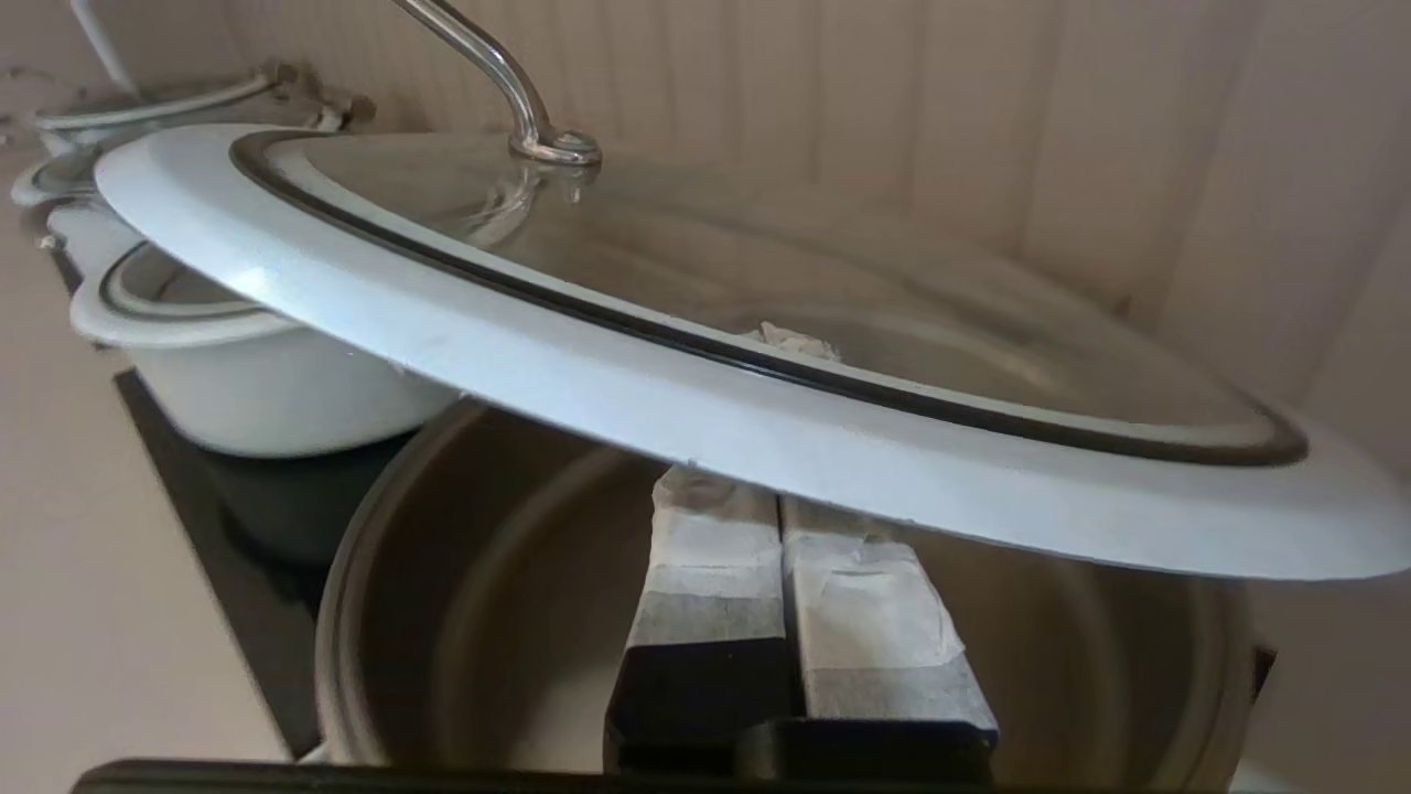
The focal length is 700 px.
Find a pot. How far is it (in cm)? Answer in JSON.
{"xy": [267, 389], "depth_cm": 44.0}
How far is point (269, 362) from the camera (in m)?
0.430
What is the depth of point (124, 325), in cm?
43.9
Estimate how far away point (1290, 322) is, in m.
0.308
